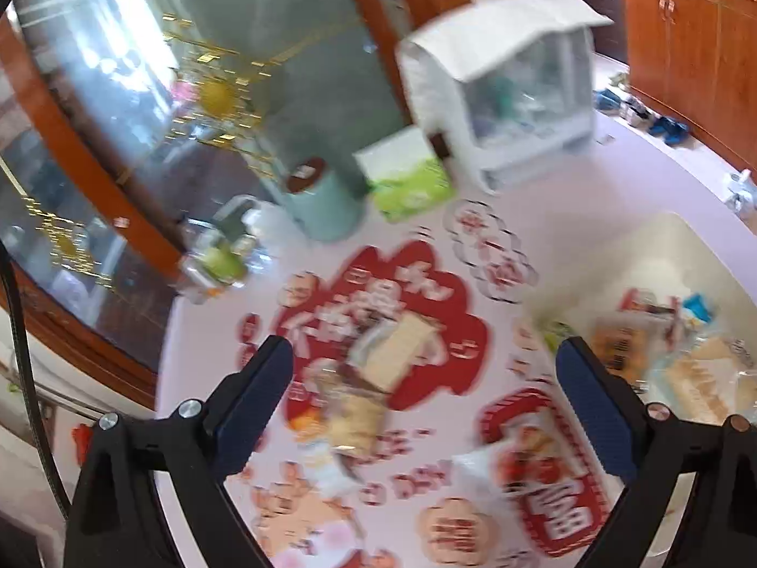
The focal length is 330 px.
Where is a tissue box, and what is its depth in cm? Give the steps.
Location: (409, 182)
Edges: (385, 138), (422, 211)
Size in the image = √((422 − 385)² + (211 − 138)²) = 82 px
Actual size ≈ 14.5 cm
Distance = focal length × actual size / size in the image = 330 × 14.5 / 82 = 58.4 cm
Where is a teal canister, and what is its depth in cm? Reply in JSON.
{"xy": [319, 202], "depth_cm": 54.9}
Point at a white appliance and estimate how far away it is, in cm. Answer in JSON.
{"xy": [499, 74], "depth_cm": 41.3}
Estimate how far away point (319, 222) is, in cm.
57.9
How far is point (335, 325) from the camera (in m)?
0.496
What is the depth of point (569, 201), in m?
0.504
